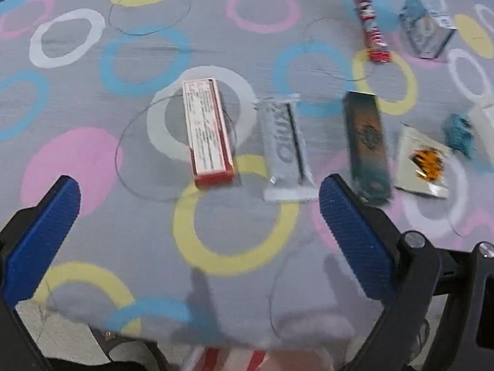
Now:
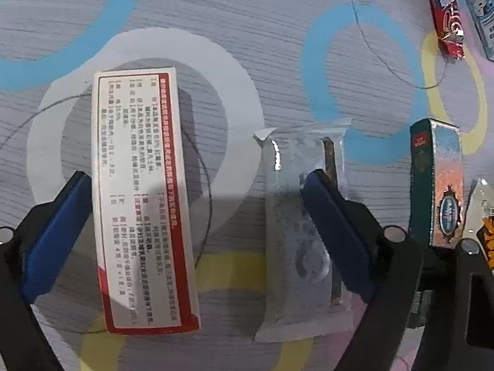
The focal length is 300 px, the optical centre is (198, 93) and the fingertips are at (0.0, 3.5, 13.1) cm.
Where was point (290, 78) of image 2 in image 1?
[269, 82]
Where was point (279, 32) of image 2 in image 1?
[262, 62]
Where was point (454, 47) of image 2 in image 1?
[379, 55]
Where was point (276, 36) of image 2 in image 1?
[260, 64]
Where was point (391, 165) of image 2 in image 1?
[330, 118]
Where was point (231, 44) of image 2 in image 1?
[238, 70]
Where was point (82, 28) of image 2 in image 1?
[166, 68]
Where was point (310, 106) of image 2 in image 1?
[279, 92]
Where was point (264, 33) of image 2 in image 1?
[254, 64]
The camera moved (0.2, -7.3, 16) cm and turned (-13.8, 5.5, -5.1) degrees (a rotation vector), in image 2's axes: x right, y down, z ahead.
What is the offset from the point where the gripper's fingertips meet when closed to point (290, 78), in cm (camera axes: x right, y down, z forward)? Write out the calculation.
Same point in image 1: (269, 82)
Lens distortion: small
Corrected for the turn = (269, 82) rotated by (13.8, -5.5, 5.1) degrees = (245, 14)
Parallax in y = 14 - 78 = -64 px
Pixels from centre = 14 - 93 = -79 px
Depth = (focal length · move down - pixels from centre · move ahead) / parallax = (300 · (-7.3) - (-79) · 16) / (-64) = (-2190 - (-1264)) / (-64) = -926 / (-64) = 14.5 cm
Right of the camera ≈ 4.6 cm
Down from the camera ≈ -0.7 cm
Offset = (right, down, depth) - fingertips = (4.6, -0.7, 14.5) - (0.0, 3.5, 13.1) = (4.6, -4.2, 1.4) cm
Would the fingertips close on that exact spot? no
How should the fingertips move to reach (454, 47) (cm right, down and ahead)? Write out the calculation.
Same point in image 1: (379, 55)
Lens distortion: too large to triangulate
Estimated depth ≈ 17.0 cm
Right of the camera ≈ 20.2 cm
Down from the camera ≈ -3.6 cm
Offset = (right, down, depth) - fingertips = (20.2, -3.6, 17.0) - (0.0, 3.5, 13.1) = (20.2, -7.1, 3.9) cm
Would the fingertips close on that exact spot? no
